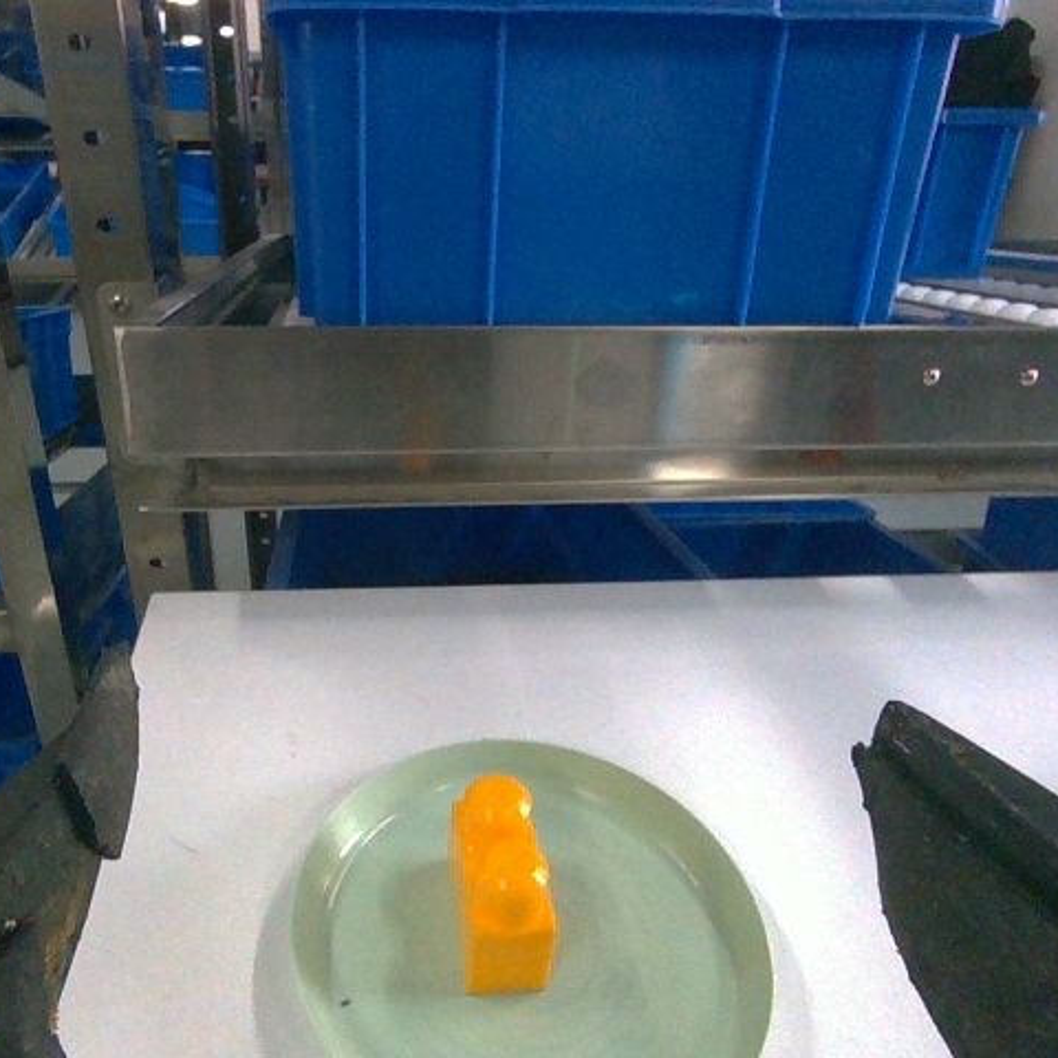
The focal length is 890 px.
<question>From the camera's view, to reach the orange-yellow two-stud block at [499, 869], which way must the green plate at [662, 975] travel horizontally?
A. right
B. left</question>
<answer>B.</answer>
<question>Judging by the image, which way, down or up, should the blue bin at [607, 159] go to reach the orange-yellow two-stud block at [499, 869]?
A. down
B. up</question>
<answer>A.</answer>
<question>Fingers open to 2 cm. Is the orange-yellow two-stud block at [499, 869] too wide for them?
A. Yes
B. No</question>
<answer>A.</answer>
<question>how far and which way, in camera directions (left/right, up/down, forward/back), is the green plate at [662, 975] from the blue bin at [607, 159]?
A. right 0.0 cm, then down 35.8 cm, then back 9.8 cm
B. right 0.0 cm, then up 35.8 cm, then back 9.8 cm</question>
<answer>A.</answer>
